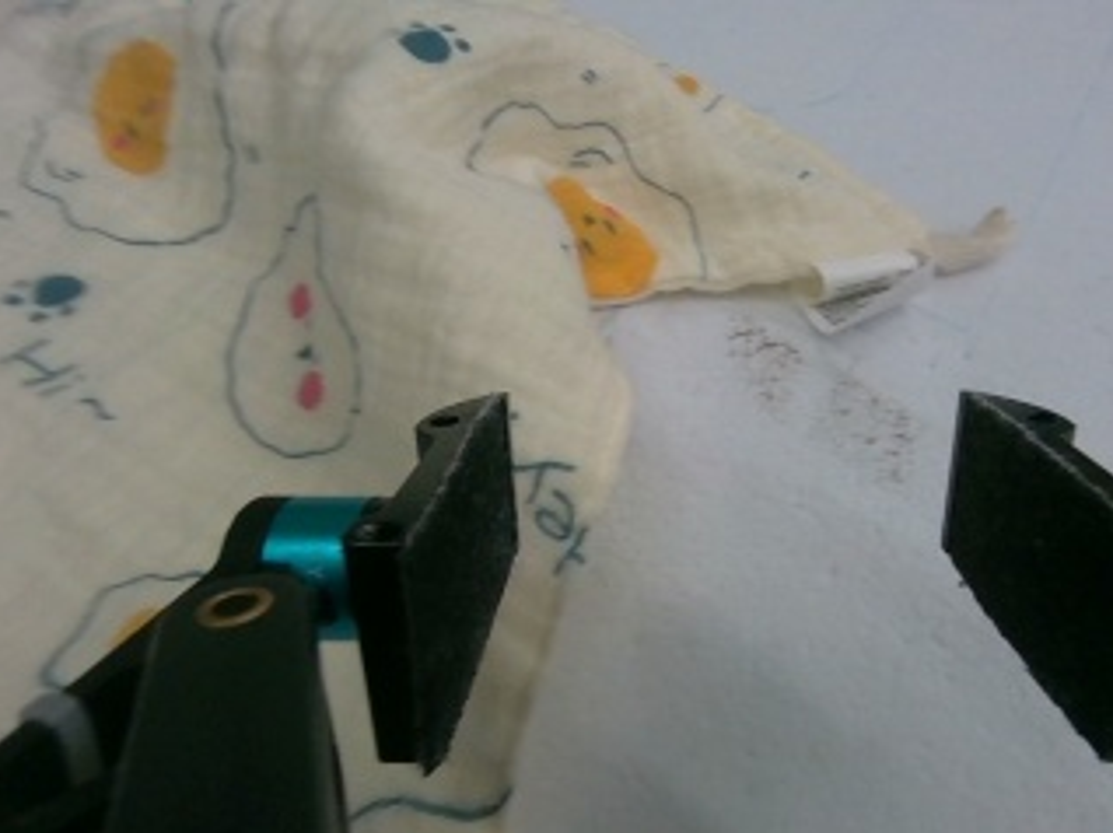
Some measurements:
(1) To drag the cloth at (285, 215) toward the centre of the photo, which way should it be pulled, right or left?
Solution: right
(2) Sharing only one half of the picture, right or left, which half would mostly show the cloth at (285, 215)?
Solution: left
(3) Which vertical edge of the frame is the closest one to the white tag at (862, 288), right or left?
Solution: right
